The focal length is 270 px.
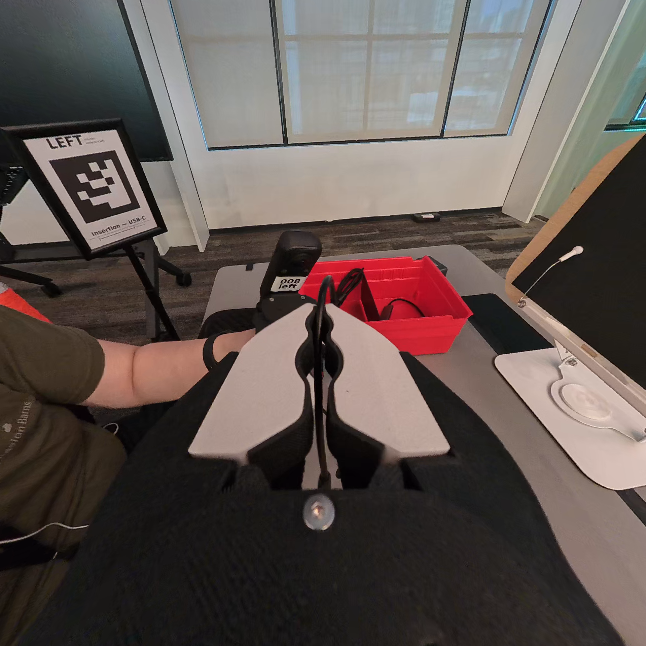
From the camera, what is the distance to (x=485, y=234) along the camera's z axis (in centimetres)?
270.4

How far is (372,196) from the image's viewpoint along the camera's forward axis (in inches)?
113.00

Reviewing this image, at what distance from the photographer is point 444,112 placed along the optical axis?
257.2 cm

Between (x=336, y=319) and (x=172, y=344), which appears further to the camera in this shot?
(x=172, y=344)

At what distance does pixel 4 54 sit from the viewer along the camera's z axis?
95.1 centimetres

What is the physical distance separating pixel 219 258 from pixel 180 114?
3.879ft

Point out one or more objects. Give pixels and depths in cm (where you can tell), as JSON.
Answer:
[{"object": "stand", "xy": [91, 185], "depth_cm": 71.5}, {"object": "red bin", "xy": [419, 325], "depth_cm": 44.4}, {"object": "black USB-C cable", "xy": [318, 384]}]

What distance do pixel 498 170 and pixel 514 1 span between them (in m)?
1.24

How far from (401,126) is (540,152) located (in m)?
1.38

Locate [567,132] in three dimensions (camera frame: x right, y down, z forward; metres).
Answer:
(2.154, -1.680, 2.385)

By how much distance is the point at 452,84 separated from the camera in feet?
8.05

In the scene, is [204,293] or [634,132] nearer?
[204,293]

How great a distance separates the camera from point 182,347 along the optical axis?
1.370 ft

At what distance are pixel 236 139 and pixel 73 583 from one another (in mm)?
3028

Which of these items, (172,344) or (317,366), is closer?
(317,366)

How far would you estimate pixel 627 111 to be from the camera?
9.186 feet

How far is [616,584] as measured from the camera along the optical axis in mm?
272

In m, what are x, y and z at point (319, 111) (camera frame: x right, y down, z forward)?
(-0.029, -1.895, 2.425)
